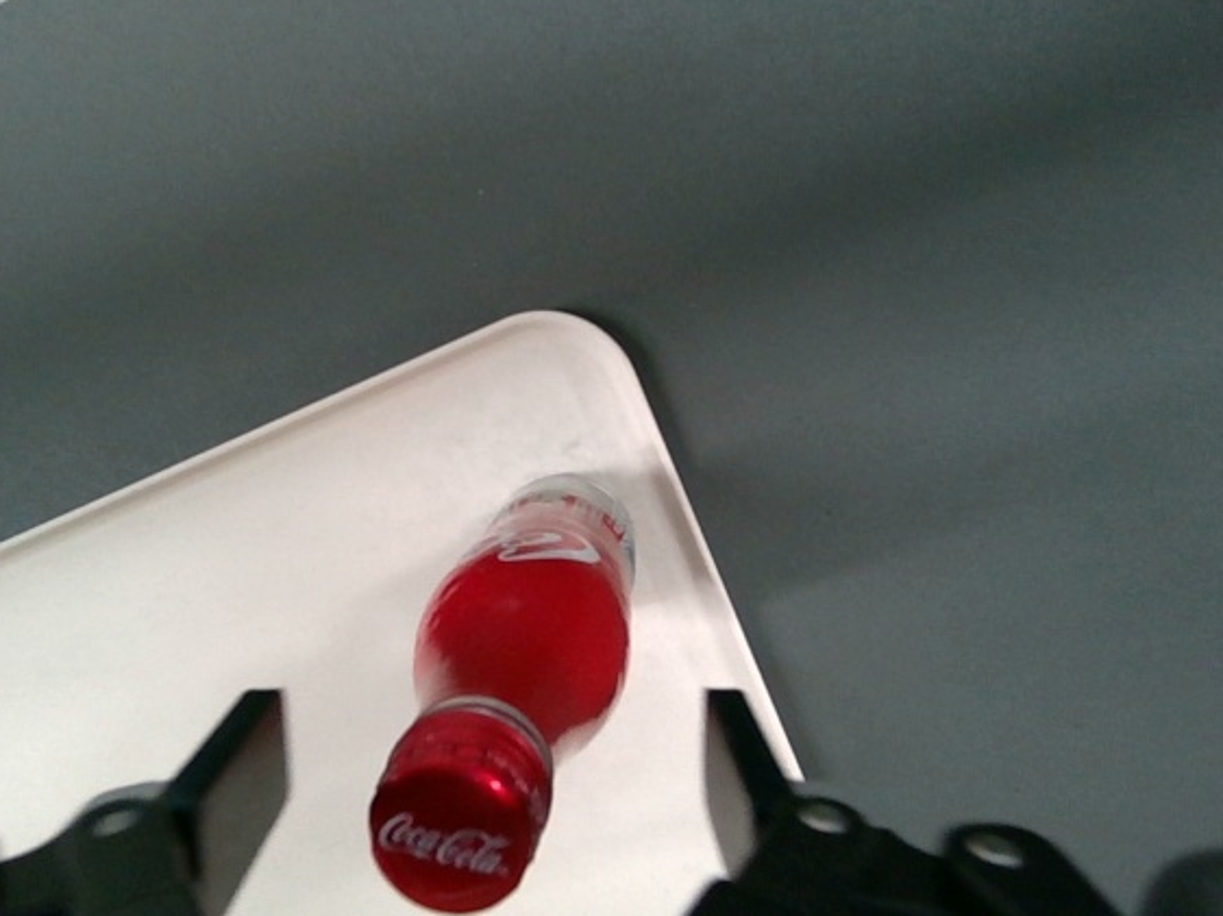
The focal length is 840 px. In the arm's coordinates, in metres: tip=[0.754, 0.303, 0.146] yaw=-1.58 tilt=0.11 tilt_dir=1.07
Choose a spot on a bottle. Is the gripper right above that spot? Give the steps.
Bottle: at (521, 634)
Where the gripper would land: (483, 717)
Error right in the image ~ 0.004 m
Error up in the image ~ 0.008 m
Image right, in the arm's axes = (cos(yaw), sin(yaw)) = (cos(-1.58), sin(-1.58)) = (-0.009, -1.000)
Image up, in the arm's axes = (-sin(yaw), cos(yaw)) = (1.000, -0.009)
Move = error right * image right + error up * image up = 0.004 * (-0.009, -1.000) + 0.008 * (1.000, -0.009) = (0.008, -0.004) m
New position = tip + move = (0.754, 0.303) + (0.008, -0.004) = (0.762, 0.299) m
Distance to move = sqrt(0.008**2 + (-0.004)**2) = 0.009 m
Lined up (within 0.02 m)? 0.009 < 0.02, so yes
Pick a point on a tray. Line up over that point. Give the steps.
Tray: at (159, 603)
Where the gripper would land: (483, 717)
Error right in the image ~ -0.151 m
Error up in the image ~ -0.022 m (measured in the arm's xy plane; from this camera angle, the point appears above the landing spot)
Image right, in the arm's axes = (cos(yaw), sin(yaw)) = (cos(-1.58), sin(-1.58)) = (-0.009, -1.000)
Image up, in the arm's axes = (-sin(yaw), cos(yaw)) = (1.000, -0.009)
Move = error right * image right + error up * image up = -0.151 * (-0.009, -1.000) + (-0.022) * (1.000, -0.009) = (-0.021, 0.151) m
New position = tip + move = (0.754, 0.303) + (-0.021, 0.151) = (0.733, 0.454) m
Distance to move = sqrt((-0.021)**2 + 0.151**2) = 0.152 m
Already lined up (within 0.02 m)? 0.152 >= 0.02, so no
